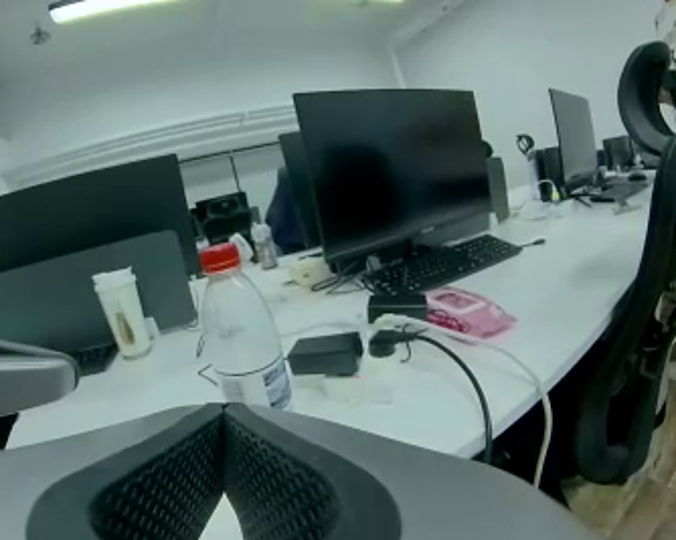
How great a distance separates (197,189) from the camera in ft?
10.461

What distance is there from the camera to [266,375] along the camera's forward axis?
0.792 feet

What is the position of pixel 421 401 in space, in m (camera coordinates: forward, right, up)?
(0.365, 0.104, -0.153)

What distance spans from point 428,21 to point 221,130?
2844 millimetres

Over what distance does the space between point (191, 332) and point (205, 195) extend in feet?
9.941

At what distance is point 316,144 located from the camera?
0.612m

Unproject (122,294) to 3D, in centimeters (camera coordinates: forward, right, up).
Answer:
(50.5, -42.0, -5.6)

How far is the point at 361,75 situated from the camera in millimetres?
3538

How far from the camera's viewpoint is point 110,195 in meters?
0.637

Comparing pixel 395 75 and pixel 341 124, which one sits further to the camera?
pixel 395 75

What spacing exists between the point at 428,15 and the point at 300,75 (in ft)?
5.720

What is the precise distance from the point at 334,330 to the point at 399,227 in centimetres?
31.9

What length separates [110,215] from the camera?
25.39 inches

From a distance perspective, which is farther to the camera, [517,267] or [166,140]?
[166,140]

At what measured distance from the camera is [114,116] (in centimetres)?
230.1

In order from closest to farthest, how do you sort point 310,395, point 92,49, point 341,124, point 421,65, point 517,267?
point 310,395 < point 341,124 < point 517,267 < point 92,49 < point 421,65

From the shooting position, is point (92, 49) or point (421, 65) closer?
point (92, 49)

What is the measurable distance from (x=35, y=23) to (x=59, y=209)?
2686 mm

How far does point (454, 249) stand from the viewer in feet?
2.846

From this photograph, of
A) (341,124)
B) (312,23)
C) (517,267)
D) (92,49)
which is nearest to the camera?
(341,124)

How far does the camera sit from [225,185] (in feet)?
10.932

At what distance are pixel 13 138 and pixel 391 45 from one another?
474.5 cm

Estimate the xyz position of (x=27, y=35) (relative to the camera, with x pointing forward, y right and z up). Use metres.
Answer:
(1.297, -2.533, 2.126)
